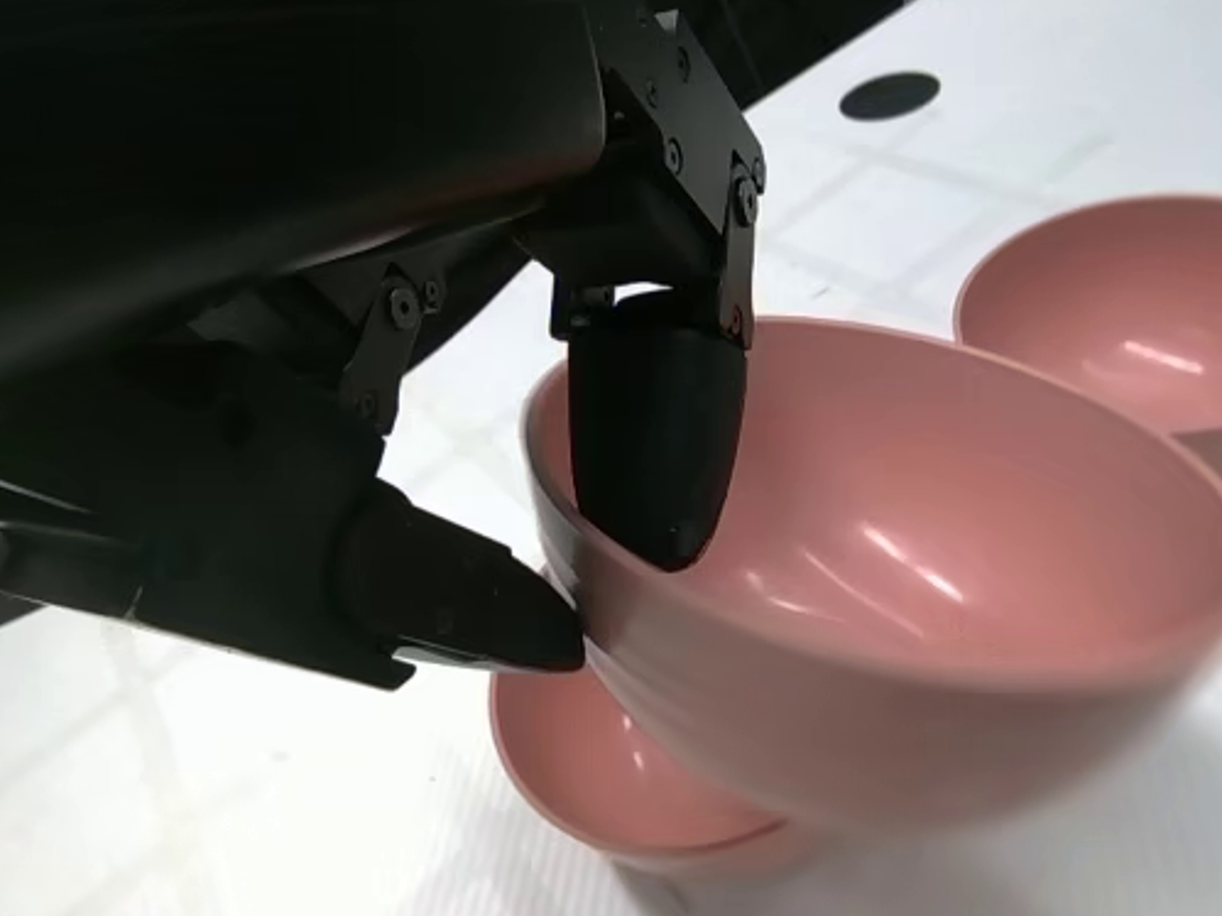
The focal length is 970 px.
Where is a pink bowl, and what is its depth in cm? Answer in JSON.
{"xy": [586, 767], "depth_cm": 28.1}
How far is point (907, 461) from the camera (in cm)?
20.1
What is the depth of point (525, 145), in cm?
7.8
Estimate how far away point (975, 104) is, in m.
0.541
